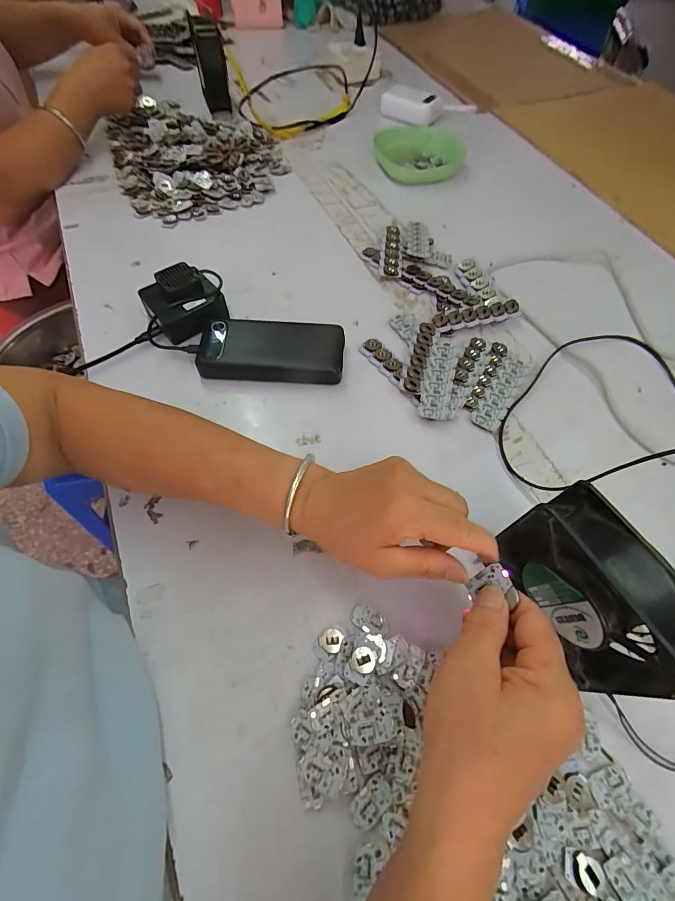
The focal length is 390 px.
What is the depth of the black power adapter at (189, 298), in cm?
45.0
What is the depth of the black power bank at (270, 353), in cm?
43.1
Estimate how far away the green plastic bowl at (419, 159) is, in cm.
66.0
